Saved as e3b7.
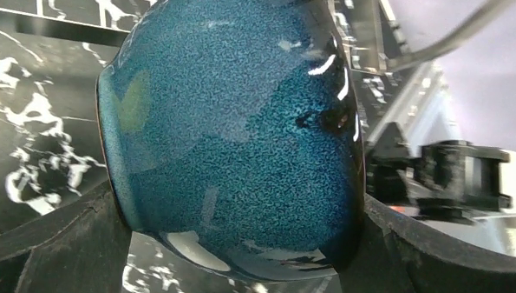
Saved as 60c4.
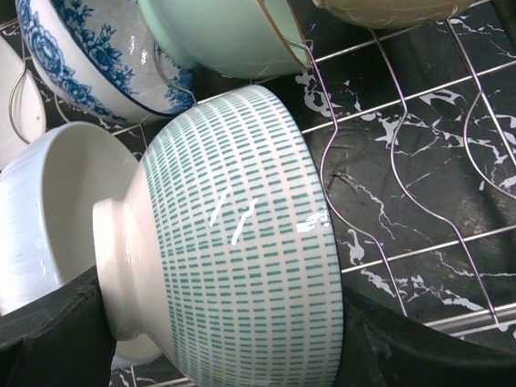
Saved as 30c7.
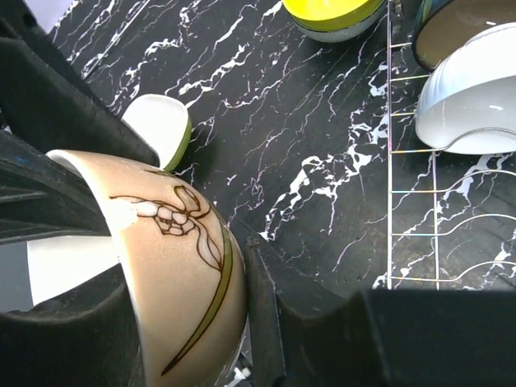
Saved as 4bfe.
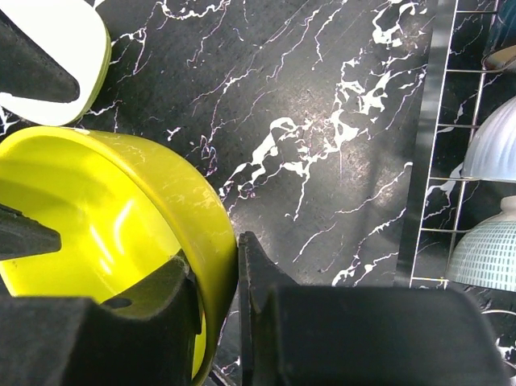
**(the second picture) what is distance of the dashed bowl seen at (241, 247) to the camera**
9.4 cm.

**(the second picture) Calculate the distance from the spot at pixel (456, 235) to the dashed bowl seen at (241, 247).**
20.5 cm.

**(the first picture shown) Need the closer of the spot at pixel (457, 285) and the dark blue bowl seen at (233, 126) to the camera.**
The spot at pixel (457, 285).

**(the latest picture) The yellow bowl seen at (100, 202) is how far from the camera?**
16.4 cm.

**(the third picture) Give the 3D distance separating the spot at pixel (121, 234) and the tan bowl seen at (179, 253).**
1.8 cm.

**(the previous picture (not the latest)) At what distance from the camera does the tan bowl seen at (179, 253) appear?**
10.1 cm.

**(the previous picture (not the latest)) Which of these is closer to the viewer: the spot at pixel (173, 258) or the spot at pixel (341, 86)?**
The spot at pixel (173, 258).

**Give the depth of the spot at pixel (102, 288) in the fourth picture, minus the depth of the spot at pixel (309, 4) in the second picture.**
-12.7 cm.

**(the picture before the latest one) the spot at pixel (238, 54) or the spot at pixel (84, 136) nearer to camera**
The spot at pixel (84, 136).

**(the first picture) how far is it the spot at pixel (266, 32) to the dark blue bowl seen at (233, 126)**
2.5 cm.

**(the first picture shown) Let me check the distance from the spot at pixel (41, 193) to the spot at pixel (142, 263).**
9.4 cm.

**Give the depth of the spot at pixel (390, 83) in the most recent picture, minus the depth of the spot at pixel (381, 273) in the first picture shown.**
20.2 cm.

